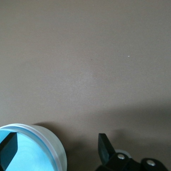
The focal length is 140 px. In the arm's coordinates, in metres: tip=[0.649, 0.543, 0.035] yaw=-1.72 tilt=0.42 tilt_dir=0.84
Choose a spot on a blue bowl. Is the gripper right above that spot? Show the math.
Blue bowl: at (32, 153)
Where the gripper would land: (70, 129)
Error right in the image: about -0.055 m
Error up in the image: about -0.036 m
Image right, in the arm's axes = (cos(yaw), sin(yaw)) = (cos(-1.72), sin(-1.72)) = (-0.149, -0.989)
Image up, in the arm's axes = (-sin(yaw), cos(yaw)) = (0.989, -0.149)
Move = error right * image right + error up * image up = -0.055 * (-0.149, -0.989) + (-0.036) * (0.989, -0.149) = (-0.027, 0.060) m
Target = tip + move = (0.649, 0.543) + (-0.027, 0.060) = (0.622, 0.603) m
Distance to move = sqrt((-0.027)^2 + 0.060^2) = 0.066 m
Lined up (within 0.02 m)? 0.066 >= 0.02, so no
